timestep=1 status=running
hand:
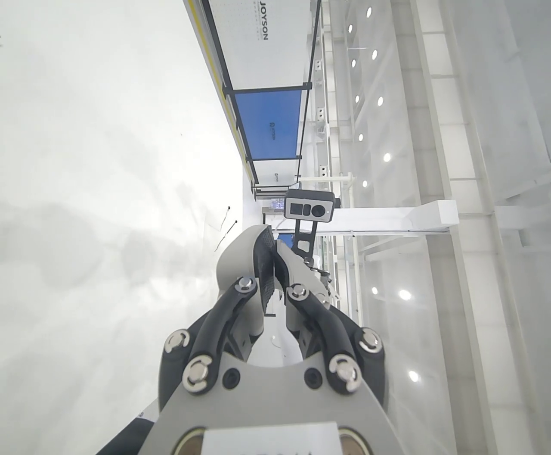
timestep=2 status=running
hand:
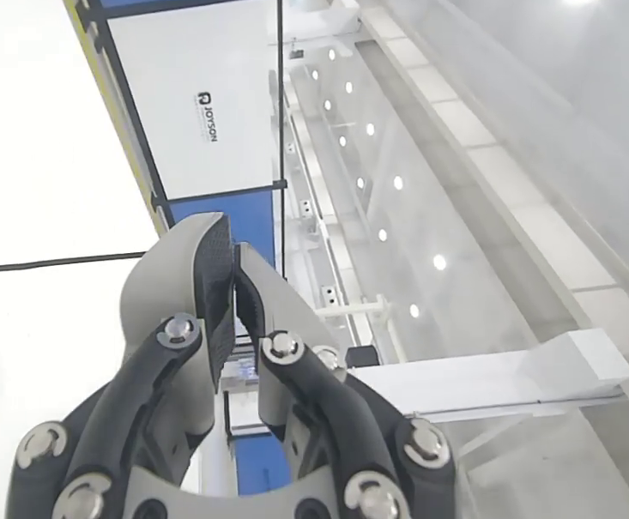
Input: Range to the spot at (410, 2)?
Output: 18.9 feet
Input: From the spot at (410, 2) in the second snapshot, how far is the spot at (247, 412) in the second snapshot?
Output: 19.4 feet
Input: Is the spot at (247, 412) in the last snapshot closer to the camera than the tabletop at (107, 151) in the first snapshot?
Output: no
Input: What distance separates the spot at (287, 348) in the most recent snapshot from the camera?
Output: 0.3 feet
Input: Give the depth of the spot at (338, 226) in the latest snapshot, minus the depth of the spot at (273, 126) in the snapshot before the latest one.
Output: 10.8 feet
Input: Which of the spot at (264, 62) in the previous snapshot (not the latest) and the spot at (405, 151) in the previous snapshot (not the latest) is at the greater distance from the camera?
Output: the spot at (405, 151) in the previous snapshot (not the latest)
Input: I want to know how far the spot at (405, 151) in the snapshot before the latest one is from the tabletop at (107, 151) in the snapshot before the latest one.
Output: 16.1 feet
